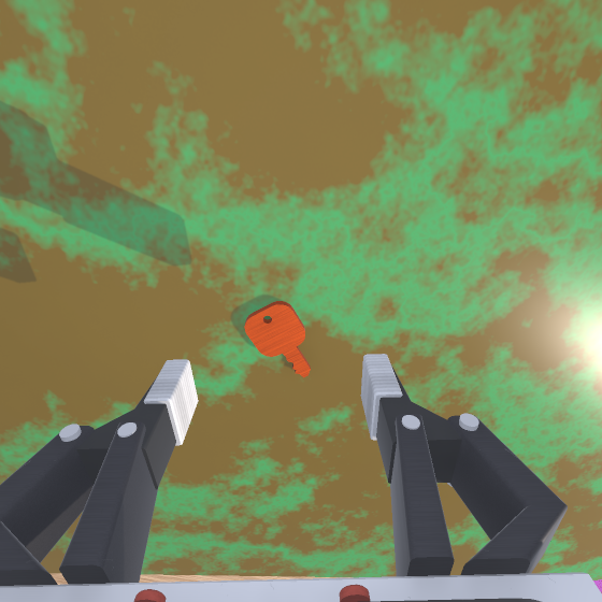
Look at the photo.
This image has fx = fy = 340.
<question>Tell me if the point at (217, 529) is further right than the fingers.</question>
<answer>No.</answer>
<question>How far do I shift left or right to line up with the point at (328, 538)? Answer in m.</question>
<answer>0.027 metres right.</answer>
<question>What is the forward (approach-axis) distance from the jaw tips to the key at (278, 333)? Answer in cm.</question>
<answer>3.6 centimetres.</answer>
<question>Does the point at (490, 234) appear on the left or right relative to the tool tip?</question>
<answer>Right.</answer>
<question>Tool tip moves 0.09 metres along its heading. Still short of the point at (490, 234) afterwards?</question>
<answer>No.</answer>
